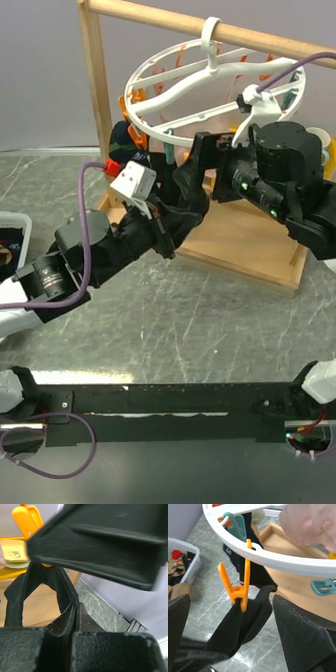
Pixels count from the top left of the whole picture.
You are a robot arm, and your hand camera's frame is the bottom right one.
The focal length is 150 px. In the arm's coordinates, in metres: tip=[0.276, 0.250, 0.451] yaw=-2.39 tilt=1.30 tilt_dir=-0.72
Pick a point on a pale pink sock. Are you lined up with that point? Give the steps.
Pale pink sock: at (317, 519)
Going straight down, the gripper lands at: (237, 603)
Error right in the picture ≈ 0.156 m
Error up in the picture ≈ 0.268 m
Picture right, in the arm's axes = (cos(yaw), sin(yaw)) = (cos(-2.39), sin(-2.39)) = (-0.731, -0.683)
Picture up, in the arm's axes = (-sin(yaw), cos(yaw)) = (0.683, -0.731)
Move = error right × picture right + error up × picture up = 0.156 × (-0.731, -0.683) + 0.268 × (0.683, -0.731) = (0.069, -0.302) m
Target = tip + move = (0.276, 0.250) + (0.069, -0.302) = (0.345, -0.052) m
Distance to move = √(0.069² + (-0.302)²) = 0.310 m
Lined up (within 0.02 m)? 0.310 ≥ 0.02, so no
